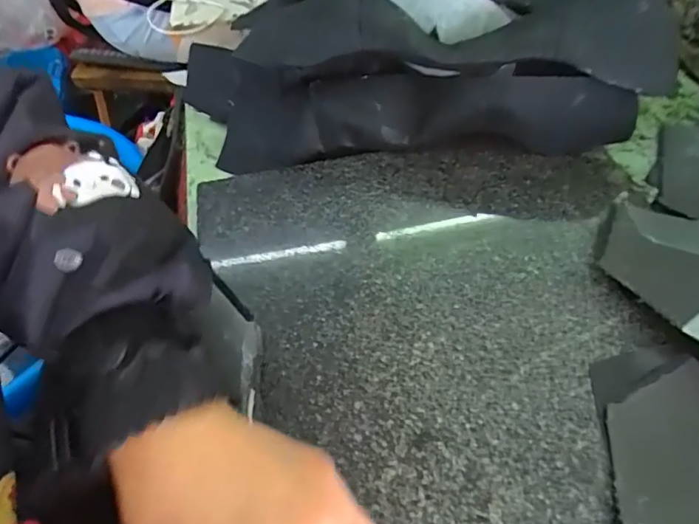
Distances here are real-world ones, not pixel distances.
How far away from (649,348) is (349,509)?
0.209 metres

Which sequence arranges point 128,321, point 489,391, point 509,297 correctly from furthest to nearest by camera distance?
point 509,297 → point 489,391 → point 128,321

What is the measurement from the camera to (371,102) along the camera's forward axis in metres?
0.386

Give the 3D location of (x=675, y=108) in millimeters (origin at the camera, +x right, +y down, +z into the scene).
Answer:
(327, -154, 484)

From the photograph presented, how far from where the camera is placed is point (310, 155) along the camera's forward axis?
0.423 metres

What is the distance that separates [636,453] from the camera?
25.2 cm

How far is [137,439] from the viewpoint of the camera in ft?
0.594

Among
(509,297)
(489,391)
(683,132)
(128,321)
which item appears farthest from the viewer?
(683,132)

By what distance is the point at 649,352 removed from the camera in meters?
0.286

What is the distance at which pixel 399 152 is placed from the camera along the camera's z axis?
0.402 meters

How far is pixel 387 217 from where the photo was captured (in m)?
0.365

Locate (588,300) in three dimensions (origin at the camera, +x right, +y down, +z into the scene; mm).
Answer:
(155, 25, 313)

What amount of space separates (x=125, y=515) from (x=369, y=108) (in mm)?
317

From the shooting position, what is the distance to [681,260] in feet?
0.968

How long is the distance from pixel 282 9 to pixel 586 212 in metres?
0.311

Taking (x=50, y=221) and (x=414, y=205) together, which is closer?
(x=50, y=221)

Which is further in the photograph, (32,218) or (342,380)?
(342,380)

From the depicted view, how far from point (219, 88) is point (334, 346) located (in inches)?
10.85

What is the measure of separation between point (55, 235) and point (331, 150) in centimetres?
24.4

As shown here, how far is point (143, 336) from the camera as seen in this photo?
20.3 centimetres

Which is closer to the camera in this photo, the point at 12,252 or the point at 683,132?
the point at 12,252

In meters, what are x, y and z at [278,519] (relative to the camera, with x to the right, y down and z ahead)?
(-0.025, 0.090, 0.170)

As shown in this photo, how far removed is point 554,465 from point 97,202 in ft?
0.876
